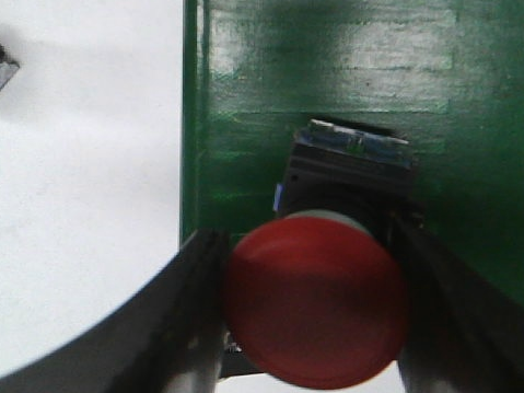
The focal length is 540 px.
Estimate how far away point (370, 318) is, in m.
0.11
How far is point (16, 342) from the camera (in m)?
0.28
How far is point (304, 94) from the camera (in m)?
0.18
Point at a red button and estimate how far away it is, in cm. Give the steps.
Pixel: (315, 292)
Edge pixels: (224, 303), (407, 303)
Apparent size = 407 - 224 = 183 px
Real size ≈ 3.7 cm
Distance from the camera = focal length * real size / apparent size = 540 * 3.7 / 183 = 10.9 cm
